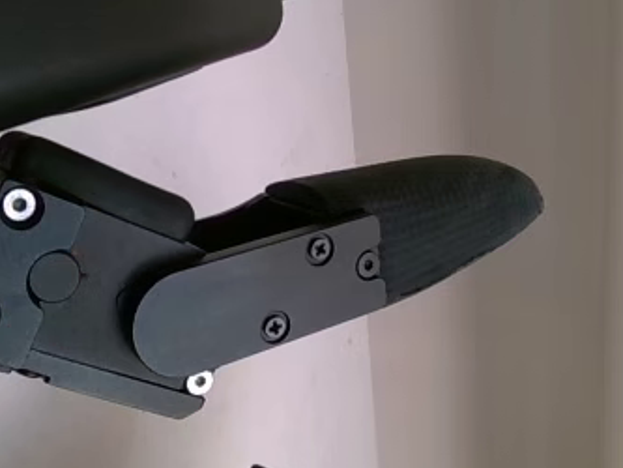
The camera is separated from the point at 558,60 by 48.1cm.
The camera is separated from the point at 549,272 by 52.4cm.
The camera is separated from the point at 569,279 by 52.0cm.
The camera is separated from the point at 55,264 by 7.8cm.
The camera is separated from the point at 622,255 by 50.1cm.
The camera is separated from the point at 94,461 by 21.8cm.
